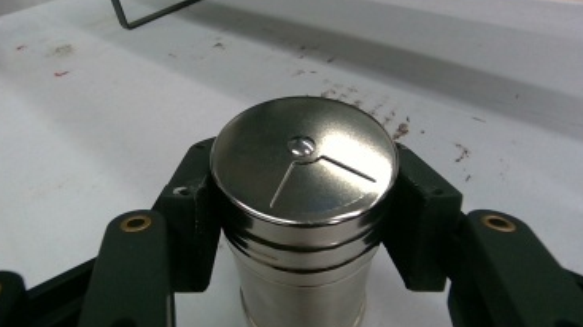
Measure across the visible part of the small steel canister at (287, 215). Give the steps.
Physical span: about 3.4 cm
Edge pixels: (223, 215), (382, 215)
Span in the image = 382 - 223 = 159 px
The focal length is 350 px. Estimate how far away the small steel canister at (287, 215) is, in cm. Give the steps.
Distance from the camera = focal length * physical span / span in the image = 350 * 3.4 / 159 = 7.5 cm
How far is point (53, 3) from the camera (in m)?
0.448
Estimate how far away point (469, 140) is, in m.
0.191
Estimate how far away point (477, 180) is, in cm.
16.9
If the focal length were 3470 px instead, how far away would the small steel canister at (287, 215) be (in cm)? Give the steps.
Distance from the camera = focal length * physical span / span in the image = 3470 * 3.4 / 159 = 74.2 cm
